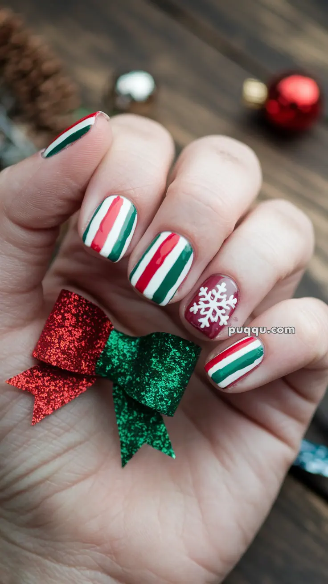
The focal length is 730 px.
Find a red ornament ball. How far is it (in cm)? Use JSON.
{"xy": [293, 101], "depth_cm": 24.5}
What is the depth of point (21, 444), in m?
0.185
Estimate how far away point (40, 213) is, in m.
0.176
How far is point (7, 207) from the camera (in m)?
0.176
